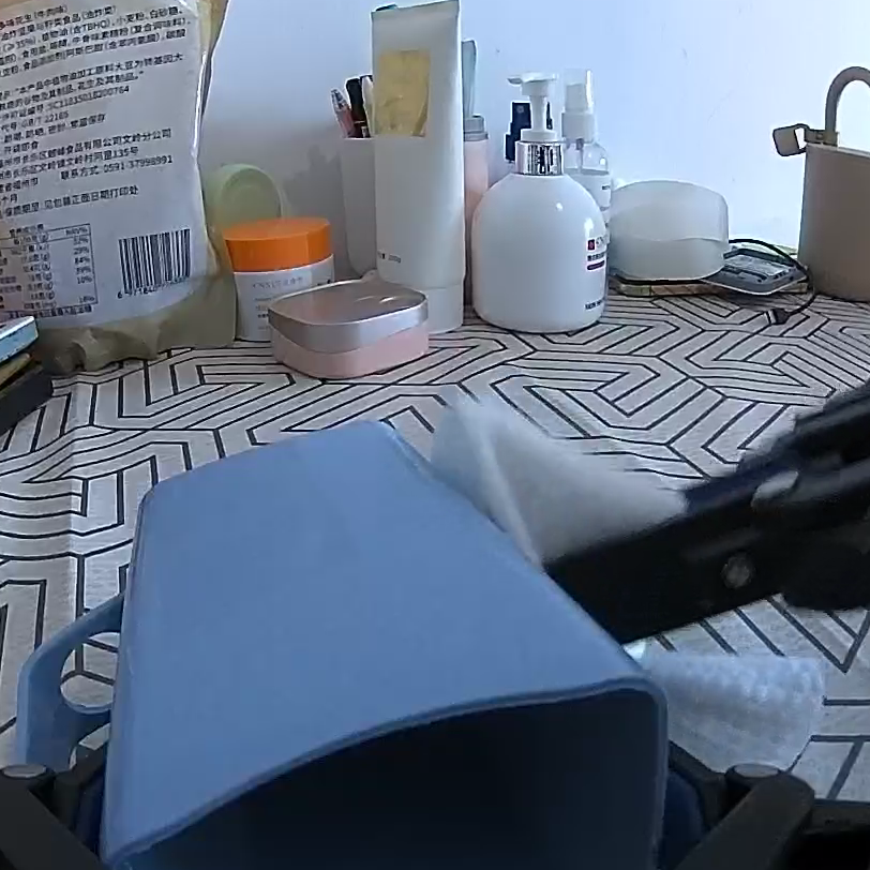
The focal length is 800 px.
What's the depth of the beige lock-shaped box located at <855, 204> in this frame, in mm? 446 millimeters
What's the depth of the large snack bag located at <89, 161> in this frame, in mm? 351 millimeters
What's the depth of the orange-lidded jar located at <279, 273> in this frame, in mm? 405 millimeters
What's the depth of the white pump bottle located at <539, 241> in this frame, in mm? 394 millimeters
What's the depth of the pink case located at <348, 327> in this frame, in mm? 361 millimeters
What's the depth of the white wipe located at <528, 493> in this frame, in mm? 135 millimeters
